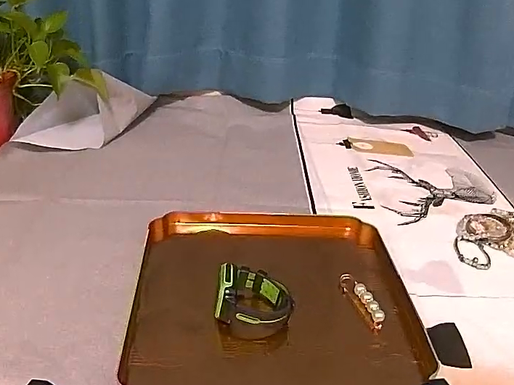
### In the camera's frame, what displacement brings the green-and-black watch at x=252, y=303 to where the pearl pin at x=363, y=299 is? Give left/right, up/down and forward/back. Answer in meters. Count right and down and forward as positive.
(+0.106, -0.002, +0.002)

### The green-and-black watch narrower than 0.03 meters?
no

